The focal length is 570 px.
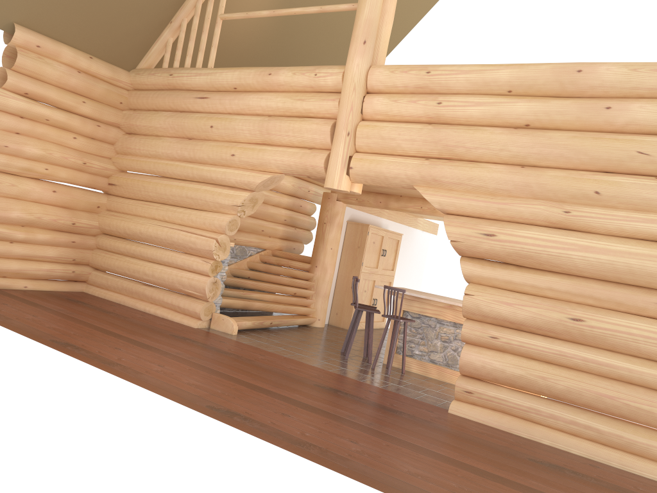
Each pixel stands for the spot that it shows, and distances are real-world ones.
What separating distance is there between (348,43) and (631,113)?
8769 mm

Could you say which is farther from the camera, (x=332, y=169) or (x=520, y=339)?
(x=332, y=169)

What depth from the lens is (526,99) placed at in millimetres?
7131

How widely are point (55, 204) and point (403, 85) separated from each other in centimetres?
667

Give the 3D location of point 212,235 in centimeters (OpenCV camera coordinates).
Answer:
(-197, -19, 963)

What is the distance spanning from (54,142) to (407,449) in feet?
27.3

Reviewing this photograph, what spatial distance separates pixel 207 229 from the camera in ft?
32.2

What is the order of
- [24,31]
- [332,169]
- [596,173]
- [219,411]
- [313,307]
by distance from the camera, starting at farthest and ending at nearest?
[313,307], [24,31], [332,169], [596,173], [219,411]

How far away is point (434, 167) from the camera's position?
759 cm

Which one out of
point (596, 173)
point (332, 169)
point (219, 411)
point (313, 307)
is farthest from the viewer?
point (313, 307)

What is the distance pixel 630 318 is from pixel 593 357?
1.91 ft

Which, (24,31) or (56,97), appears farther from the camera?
(56,97)

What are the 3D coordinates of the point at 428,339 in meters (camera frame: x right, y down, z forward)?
(1.61, 1.50, 9.19)

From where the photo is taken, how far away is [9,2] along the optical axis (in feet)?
29.5

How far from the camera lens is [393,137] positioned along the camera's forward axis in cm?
795

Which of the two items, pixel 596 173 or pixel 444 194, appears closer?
pixel 596 173

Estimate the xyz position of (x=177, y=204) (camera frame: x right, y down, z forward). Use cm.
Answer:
(-273, -76, 1028)

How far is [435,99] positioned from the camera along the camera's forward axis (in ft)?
25.4

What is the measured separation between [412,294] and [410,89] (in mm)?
3218

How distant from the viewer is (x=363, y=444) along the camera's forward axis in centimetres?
529

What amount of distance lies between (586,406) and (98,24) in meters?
9.73

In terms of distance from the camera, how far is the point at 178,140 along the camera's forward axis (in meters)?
10.3

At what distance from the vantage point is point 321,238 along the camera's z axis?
40.4 feet
